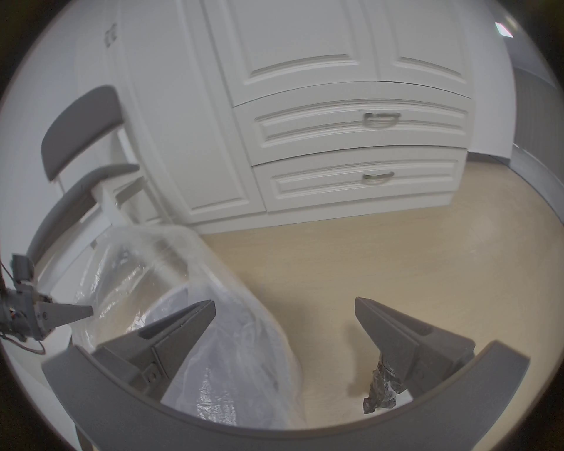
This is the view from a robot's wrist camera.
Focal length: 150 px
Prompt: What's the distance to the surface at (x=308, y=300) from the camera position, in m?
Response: 0.364

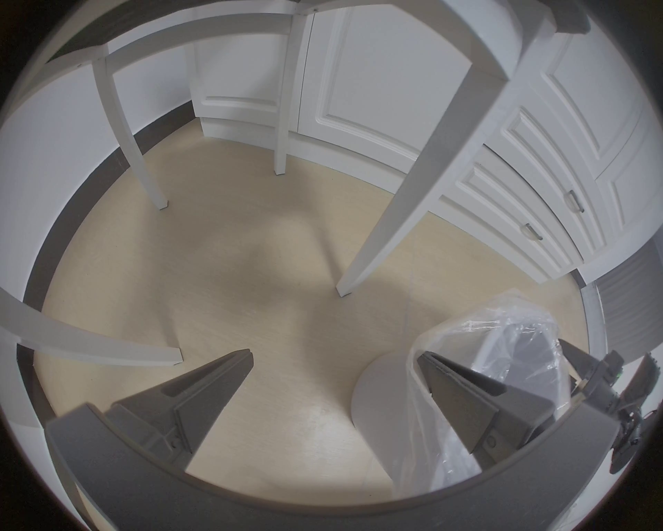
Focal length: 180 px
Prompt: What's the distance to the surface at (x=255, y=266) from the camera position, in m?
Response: 0.330

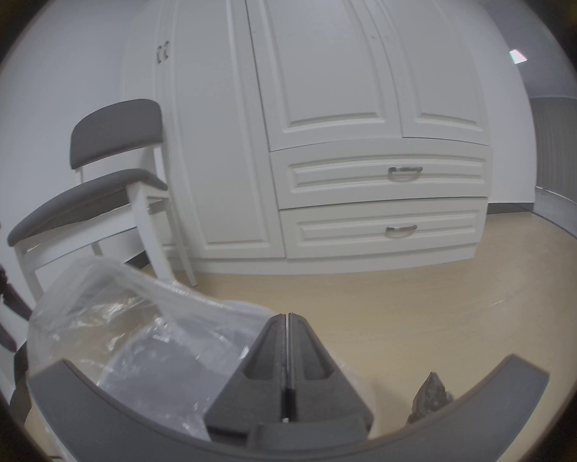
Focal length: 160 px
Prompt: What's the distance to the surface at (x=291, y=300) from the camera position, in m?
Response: 0.493

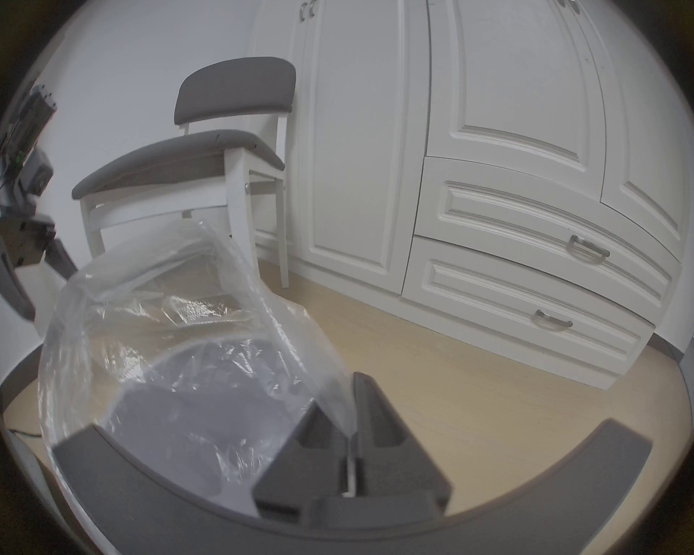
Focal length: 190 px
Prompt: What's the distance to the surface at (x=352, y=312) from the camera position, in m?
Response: 0.586

